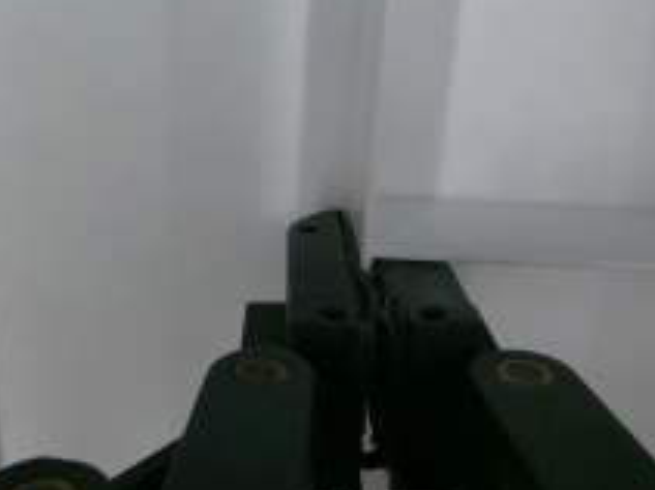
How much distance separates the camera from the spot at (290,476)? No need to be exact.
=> 6 centimetres
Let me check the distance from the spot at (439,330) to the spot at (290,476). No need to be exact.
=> 3 centimetres
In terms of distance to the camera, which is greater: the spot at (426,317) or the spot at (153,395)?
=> the spot at (153,395)
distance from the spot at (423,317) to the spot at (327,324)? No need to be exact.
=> 1 centimetre
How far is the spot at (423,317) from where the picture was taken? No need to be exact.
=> 8 centimetres
